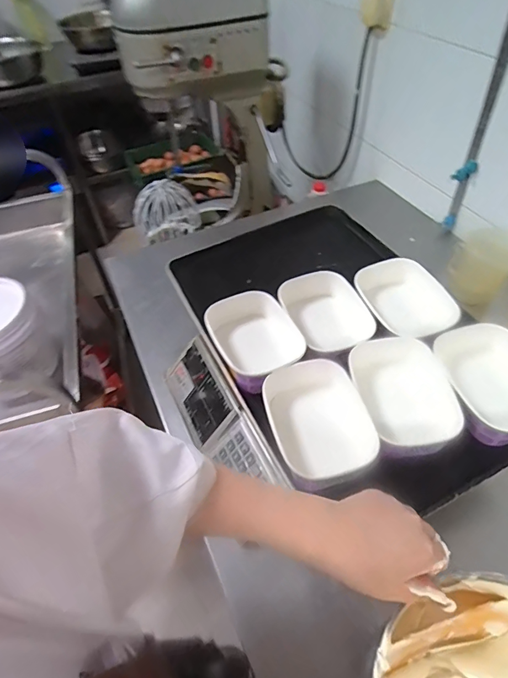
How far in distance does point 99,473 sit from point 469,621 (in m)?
0.38

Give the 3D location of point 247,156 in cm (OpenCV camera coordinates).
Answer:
(-2.1, -59.5, 134.4)

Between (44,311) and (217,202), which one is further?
(217,202)

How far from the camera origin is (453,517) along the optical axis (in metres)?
0.62

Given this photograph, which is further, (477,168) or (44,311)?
(44,311)

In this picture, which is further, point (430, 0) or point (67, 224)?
point (67, 224)

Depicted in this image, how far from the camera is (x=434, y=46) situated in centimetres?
109.8

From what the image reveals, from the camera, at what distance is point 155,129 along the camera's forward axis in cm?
237.4

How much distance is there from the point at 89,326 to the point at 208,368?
89.1 centimetres

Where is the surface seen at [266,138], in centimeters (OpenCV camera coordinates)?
(4.3, -66.0, 135.4)

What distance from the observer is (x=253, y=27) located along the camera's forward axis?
3.583 ft

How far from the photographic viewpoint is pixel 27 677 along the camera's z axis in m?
0.22

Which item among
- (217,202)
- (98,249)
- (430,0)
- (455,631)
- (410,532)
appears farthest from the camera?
(98,249)

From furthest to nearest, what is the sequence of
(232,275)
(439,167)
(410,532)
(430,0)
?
(439,167) → (430,0) → (232,275) → (410,532)

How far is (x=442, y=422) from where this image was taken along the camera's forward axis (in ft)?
1.73

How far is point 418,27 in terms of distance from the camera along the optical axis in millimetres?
1071

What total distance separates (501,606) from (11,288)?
95.3cm

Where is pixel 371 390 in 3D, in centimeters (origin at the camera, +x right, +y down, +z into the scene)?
(17.1, 7.4, 59.9)

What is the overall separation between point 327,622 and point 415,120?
4.281 feet

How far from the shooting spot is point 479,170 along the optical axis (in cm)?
95.5

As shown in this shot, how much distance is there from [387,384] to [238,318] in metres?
0.27

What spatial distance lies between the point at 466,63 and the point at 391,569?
1289 mm

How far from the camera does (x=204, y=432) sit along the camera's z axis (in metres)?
0.67
